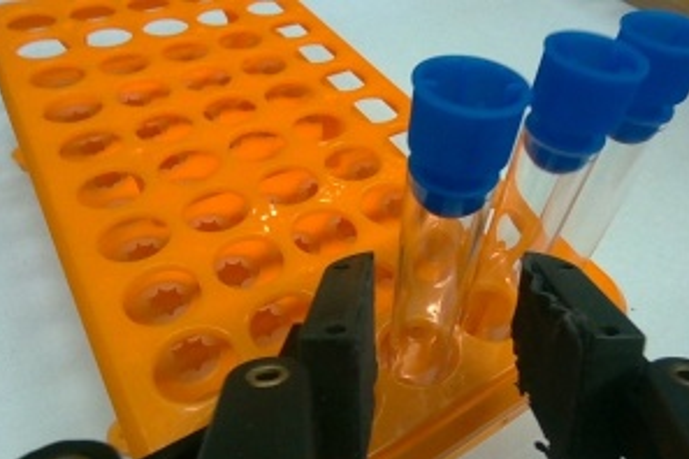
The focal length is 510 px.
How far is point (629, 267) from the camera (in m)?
0.211
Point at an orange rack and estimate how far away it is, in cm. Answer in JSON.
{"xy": [207, 121], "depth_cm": 16.9}
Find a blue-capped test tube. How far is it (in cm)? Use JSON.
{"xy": [590, 70], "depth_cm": 7.4}
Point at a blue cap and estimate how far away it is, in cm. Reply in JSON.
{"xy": [472, 96], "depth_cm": 6.6}
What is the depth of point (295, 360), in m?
0.073
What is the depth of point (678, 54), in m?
0.082
